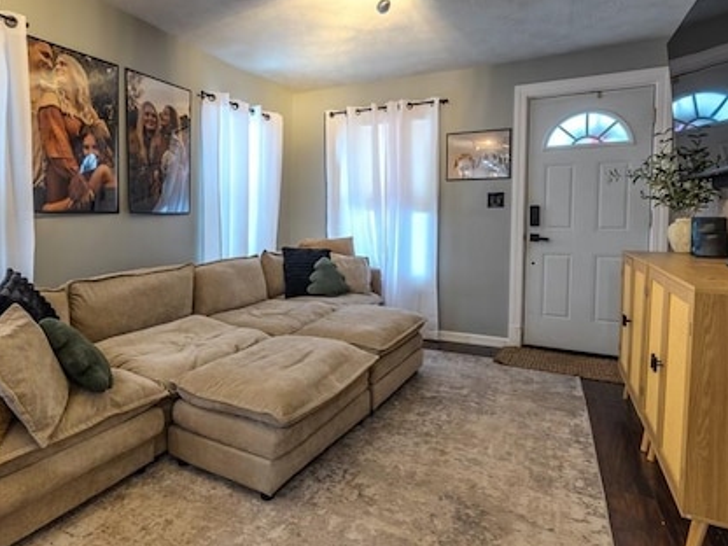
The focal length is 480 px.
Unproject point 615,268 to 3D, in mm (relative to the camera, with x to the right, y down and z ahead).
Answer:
(1915, -49, 4150)

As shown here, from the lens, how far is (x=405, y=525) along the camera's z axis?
184 cm

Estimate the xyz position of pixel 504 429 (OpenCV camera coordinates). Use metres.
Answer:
(0.70, 0.81, 2.72)

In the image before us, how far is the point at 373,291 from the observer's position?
14.4 ft

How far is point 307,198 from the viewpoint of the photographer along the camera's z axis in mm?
5037

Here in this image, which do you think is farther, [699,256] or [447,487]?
[699,256]

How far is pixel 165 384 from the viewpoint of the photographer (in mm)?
2027

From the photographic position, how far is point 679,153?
2938mm

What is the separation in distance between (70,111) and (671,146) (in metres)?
4.06

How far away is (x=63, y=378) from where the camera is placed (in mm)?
1637

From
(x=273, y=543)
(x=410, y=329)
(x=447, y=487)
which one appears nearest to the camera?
(x=273, y=543)

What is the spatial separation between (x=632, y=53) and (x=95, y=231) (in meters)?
4.07

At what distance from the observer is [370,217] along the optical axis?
4.67 m

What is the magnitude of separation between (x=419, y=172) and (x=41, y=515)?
3.78 metres

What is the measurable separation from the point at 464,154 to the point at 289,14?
80.3 inches

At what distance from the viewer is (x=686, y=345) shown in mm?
1612

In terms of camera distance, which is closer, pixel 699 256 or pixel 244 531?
pixel 244 531

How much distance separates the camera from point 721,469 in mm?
1567

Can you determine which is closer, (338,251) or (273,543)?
(273,543)

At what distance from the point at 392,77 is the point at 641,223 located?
7.79ft

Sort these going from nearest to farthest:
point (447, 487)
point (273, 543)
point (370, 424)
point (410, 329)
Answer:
1. point (273, 543)
2. point (447, 487)
3. point (370, 424)
4. point (410, 329)

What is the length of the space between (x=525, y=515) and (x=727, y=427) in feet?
2.48

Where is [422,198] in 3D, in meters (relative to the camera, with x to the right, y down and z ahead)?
(0.50, -0.69, 4.52)
